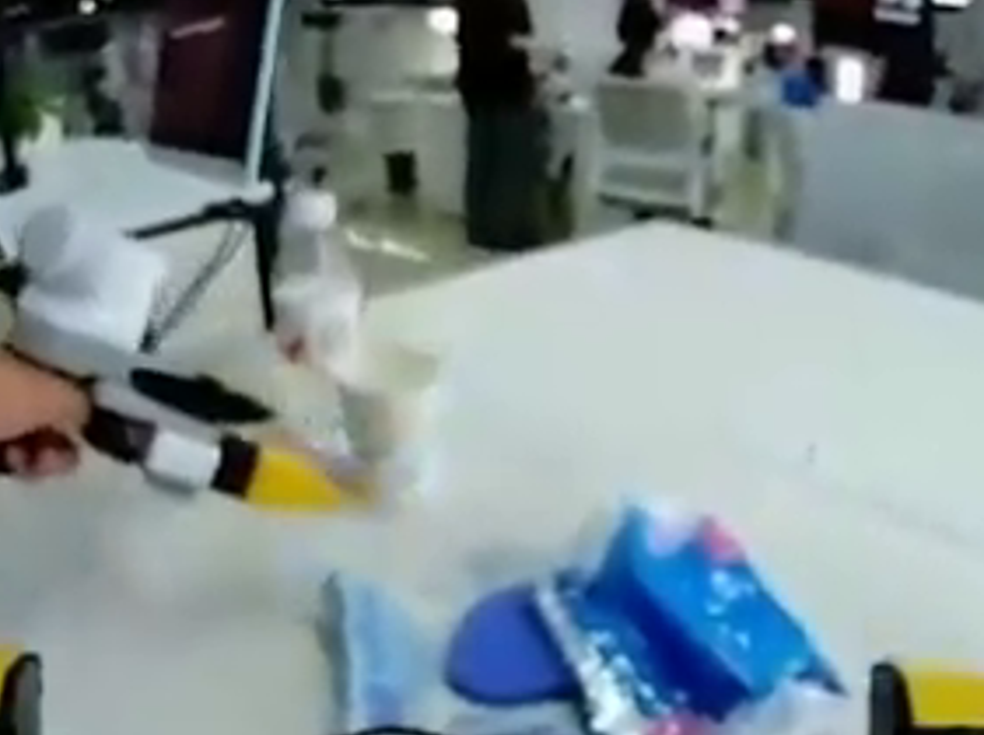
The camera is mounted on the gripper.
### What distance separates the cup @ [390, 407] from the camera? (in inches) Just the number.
17.0

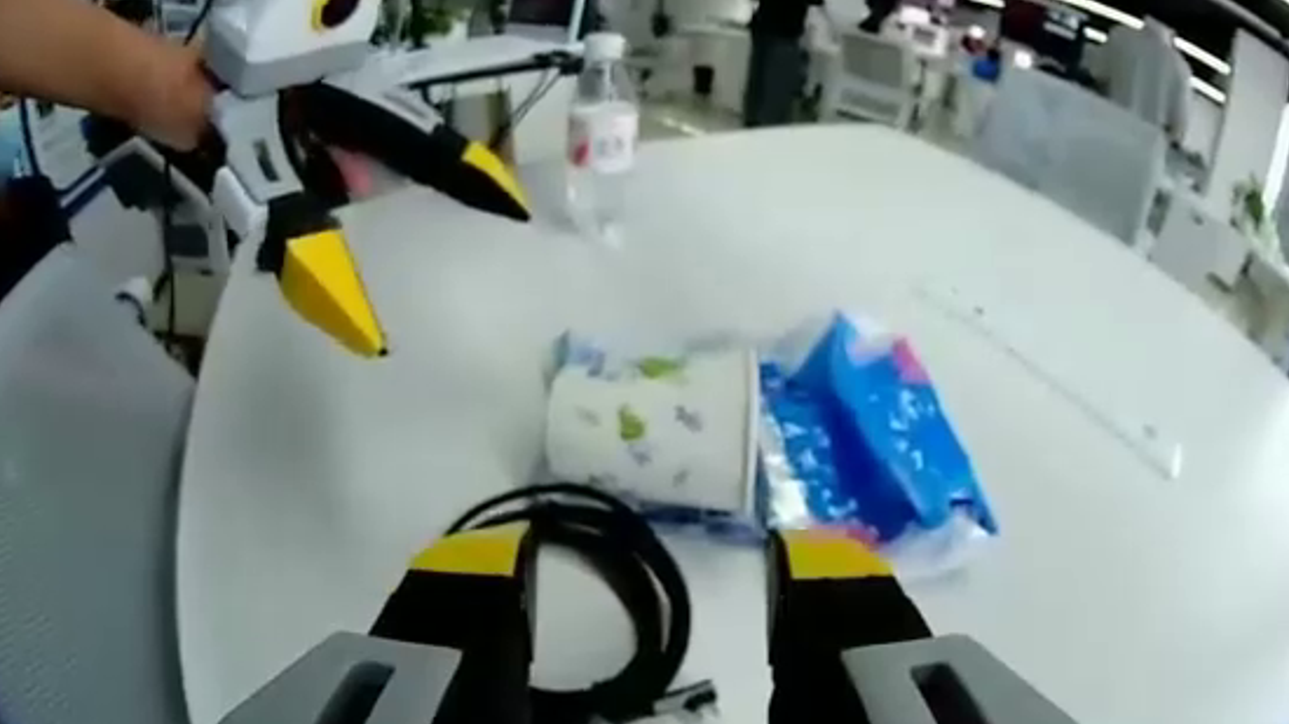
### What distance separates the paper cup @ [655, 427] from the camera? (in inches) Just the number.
7.1

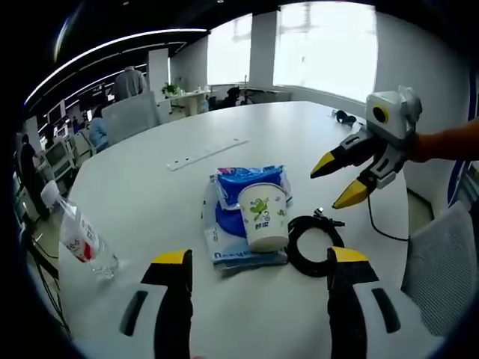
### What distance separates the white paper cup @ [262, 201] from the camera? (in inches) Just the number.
8.2

